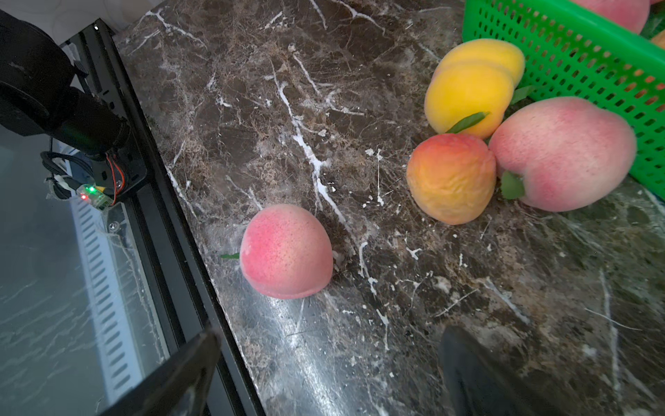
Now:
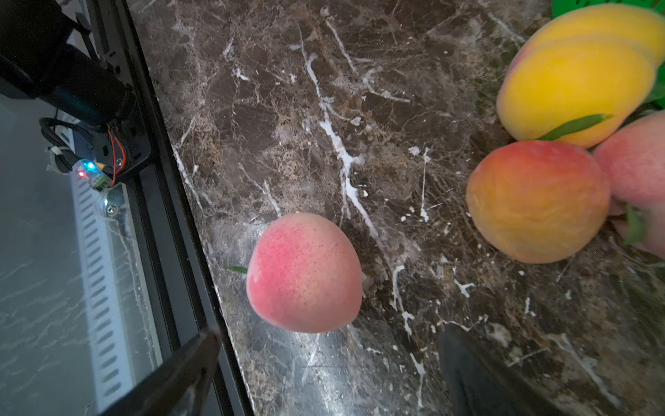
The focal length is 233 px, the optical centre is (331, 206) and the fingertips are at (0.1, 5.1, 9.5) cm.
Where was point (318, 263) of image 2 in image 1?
[294, 234]
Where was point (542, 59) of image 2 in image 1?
[445, 77]
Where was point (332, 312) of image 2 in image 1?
[308, 273]
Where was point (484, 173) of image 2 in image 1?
[413, 160]
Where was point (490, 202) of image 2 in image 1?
[418, 181]
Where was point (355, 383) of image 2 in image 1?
[335, 340]
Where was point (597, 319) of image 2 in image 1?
[510, 262]
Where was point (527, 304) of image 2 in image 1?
[461, 258]
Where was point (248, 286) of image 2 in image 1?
[241, 261]
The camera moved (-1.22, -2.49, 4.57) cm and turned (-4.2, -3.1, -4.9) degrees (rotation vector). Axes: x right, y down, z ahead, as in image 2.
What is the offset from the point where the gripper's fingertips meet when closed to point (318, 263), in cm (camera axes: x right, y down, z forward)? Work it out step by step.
In image 1: (294, 234)
Lens distortion: small
Without the rotation = (294, 234) rotated by (4.2, 3.1, 4.9) degrees = (305, 214)
Shift in y = 214 - 263 = -49 px
Pixels from centre = 214 - 206 = 8 px
Depth = (focal length · move down - pixels from centre · move ahead) / shift = (233 · (-2.49) - 8 · 4.57) / (-49) = (-580.17 - 36.56) / (-49) = -616.73 / (-49) = 12.6 cm
Right of the camera ≈ -0.7 cm
Down from the camera ≈ 2.9 cm
From the fingertips = (right, down, depth) - fingertips = (-0.7, 2.9, 12.6) - (0.1, 5.1, 9.5) = (-0.8, -2.2, 3.1) cm
Between the fingers? no
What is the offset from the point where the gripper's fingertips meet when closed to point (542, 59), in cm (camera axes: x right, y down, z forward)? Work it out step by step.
In image 1: (445, 77)
Lens distortion: small
Without the rotation = (445, 77) rotated by (4.2, 3.1, 4.9) degrees = (479, 61)
Shift in x = 479 - 542 = -63 px
Pixels from centre = 479 - 331 = 148 px
Depth = (focal length · move right - pixels from centre · move ahead) / shift = (233 · (-1.22) - 148 · 4.57) / (-63) = (-284.26 - 676.36) / (-63) = -960.62 / (-63) = 15.2 cm
Right of the camera ≈ 13.9 cm
Down from the camera ≈ -8.9 cm
From the fingertips = (right, down, depth) - fingertips = (13.9, -8.9, 15.2) - (0.1, 5.1, 9.5) = (13.8, -14.0, 5.7) cm
Between the fingers? no
